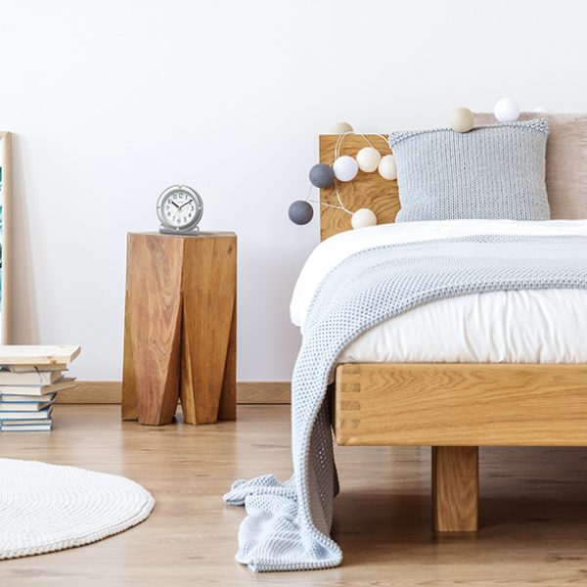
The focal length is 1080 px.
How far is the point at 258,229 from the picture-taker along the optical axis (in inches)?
148

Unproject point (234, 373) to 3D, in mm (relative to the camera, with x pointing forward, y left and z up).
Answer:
(3408, 186, -251)

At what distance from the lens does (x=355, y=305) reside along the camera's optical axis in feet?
6.23

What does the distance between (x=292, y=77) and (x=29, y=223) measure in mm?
1033

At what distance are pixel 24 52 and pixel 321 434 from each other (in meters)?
2.23

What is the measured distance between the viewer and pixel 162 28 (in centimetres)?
370

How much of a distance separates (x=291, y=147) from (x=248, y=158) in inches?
5.9

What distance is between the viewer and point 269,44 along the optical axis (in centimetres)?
371

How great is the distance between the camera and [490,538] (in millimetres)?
2096

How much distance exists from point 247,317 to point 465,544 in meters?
1.82

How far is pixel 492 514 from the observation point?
2.29 metres

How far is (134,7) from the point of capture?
369 centimetres

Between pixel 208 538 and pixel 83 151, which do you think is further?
pixel 83 151

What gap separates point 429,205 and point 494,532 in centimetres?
135

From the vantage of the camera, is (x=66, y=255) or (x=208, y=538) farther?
(x=66, y=255)

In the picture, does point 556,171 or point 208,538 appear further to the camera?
point 556,171

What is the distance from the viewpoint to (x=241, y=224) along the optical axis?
3.75 m

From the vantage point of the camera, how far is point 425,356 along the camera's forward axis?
74.2 inches

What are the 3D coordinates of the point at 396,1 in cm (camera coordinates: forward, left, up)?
(371, -35, 100)

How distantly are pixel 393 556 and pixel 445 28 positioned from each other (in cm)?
225

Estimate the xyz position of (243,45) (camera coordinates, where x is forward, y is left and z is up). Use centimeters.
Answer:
(371, 17, 85)
